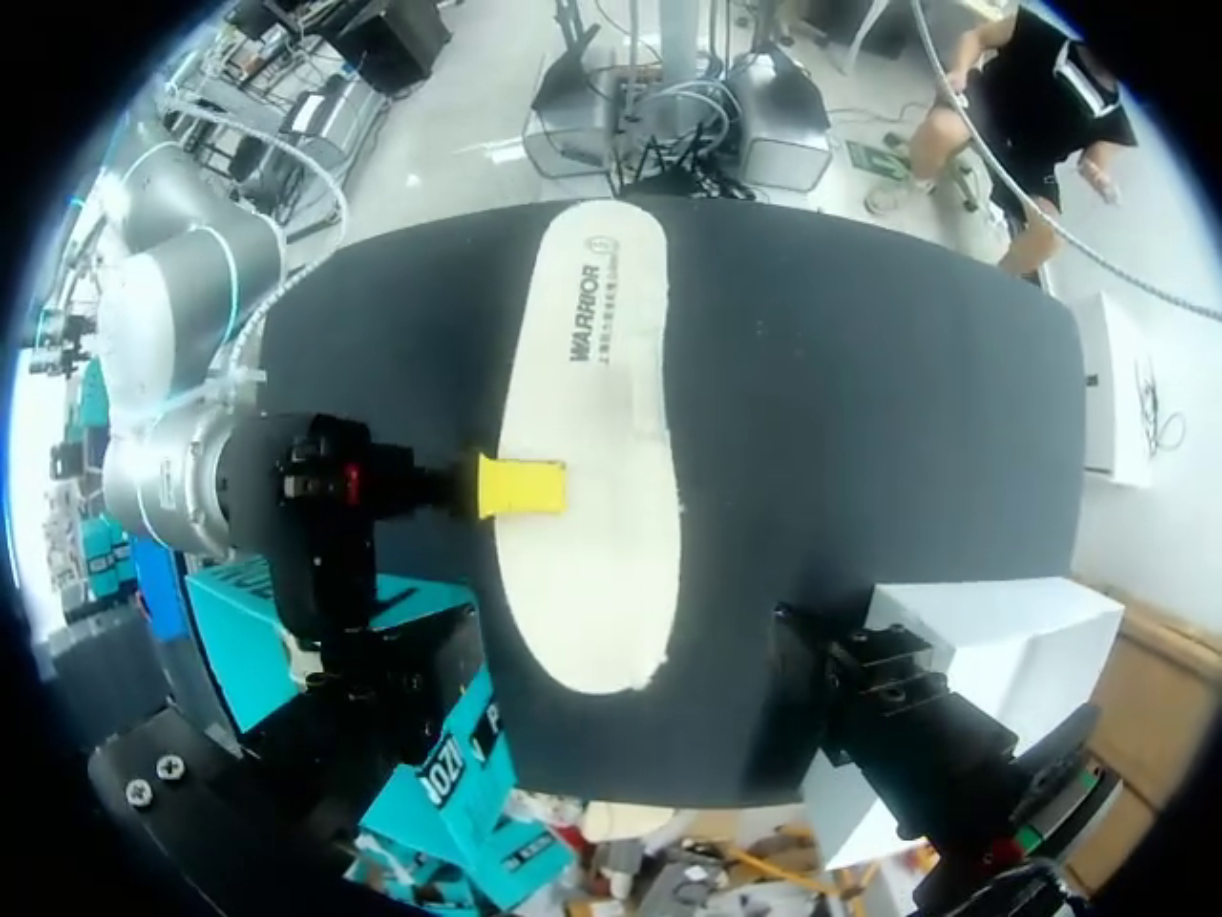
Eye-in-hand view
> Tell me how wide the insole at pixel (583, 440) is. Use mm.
77
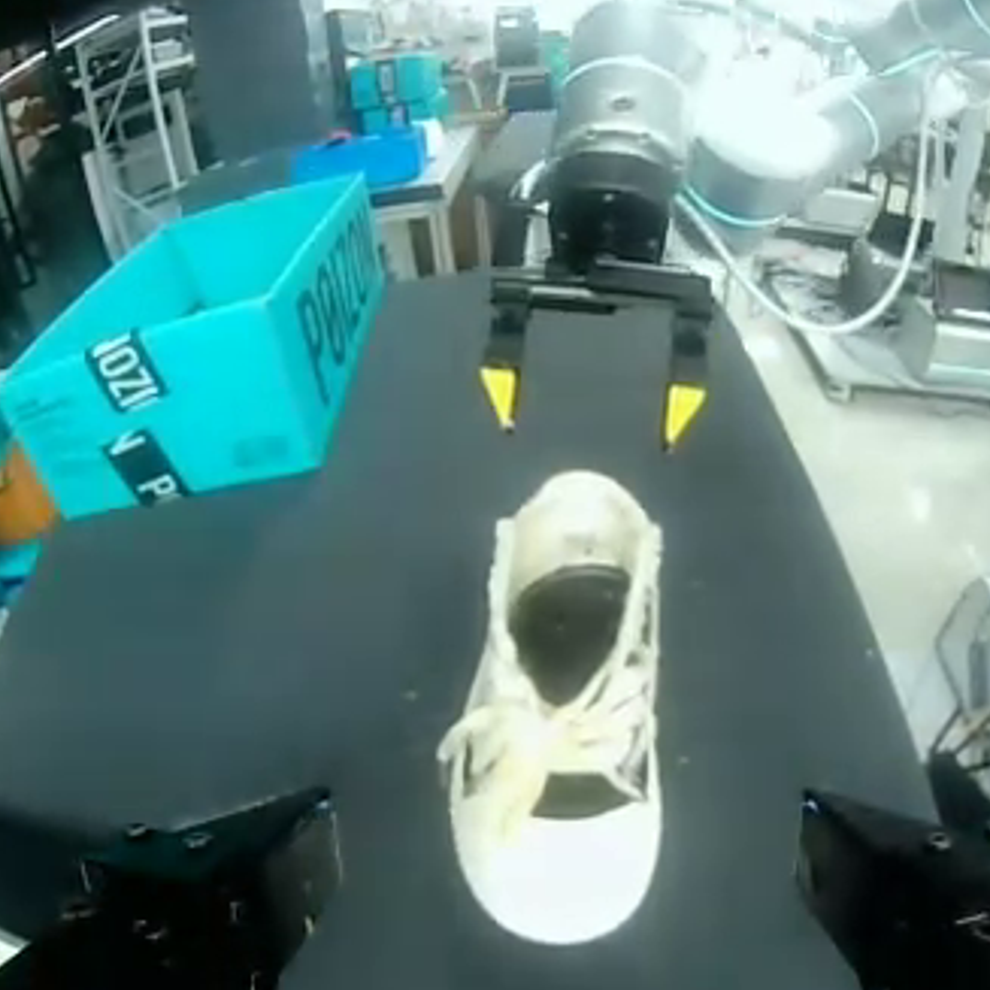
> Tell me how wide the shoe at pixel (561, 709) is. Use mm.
80
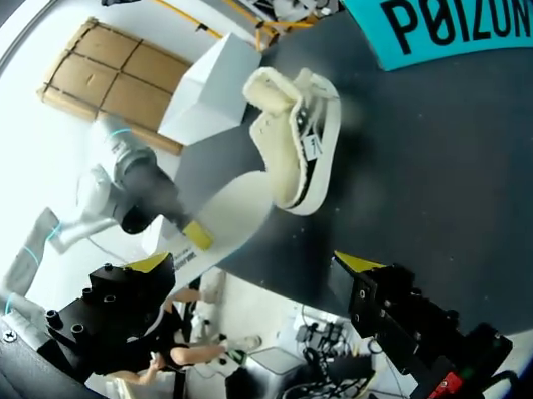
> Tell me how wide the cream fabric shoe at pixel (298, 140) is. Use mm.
132
